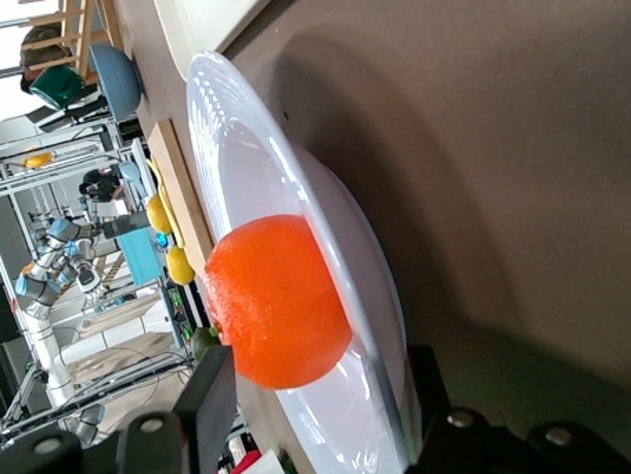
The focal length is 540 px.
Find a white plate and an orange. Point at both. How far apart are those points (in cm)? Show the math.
White plate: pixel (343, 417), depth ~ 25.0 cm
Orange: pixel (273, 302), depth ~ 19.8 cm
Difference in the image plane ~ 7.1 cm
Depth difference = 25.0 - 19.8 = 5.2 cm
Straight-line distance = sqrt(difference in the image plane**2 + depth difference**2) = sqrt(7.1**2 + 5.2**2) = 8.8 cm
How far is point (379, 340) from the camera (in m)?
0.151
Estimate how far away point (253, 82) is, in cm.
28.6
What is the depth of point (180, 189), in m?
0.684
